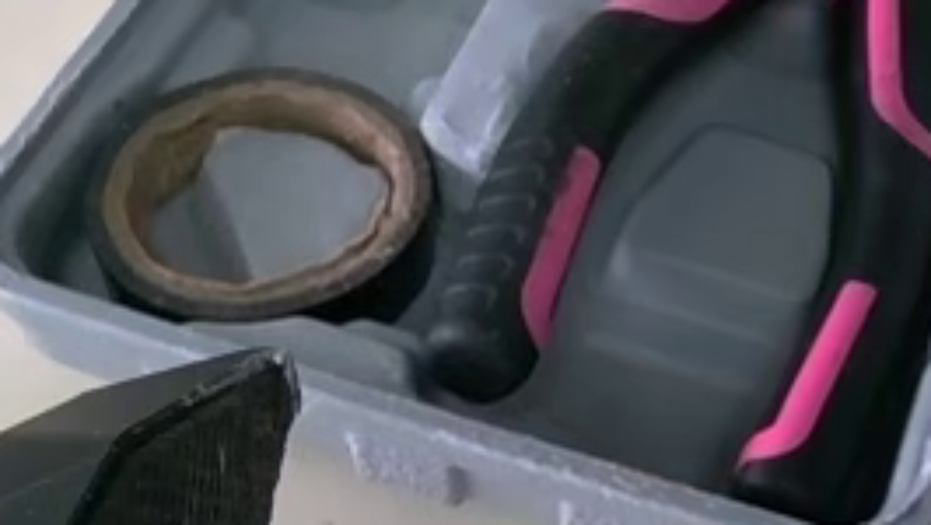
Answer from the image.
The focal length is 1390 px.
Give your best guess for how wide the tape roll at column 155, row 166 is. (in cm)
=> 4.1 centimeters
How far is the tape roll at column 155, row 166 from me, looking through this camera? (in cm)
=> Maybe 17.6 centimeters.
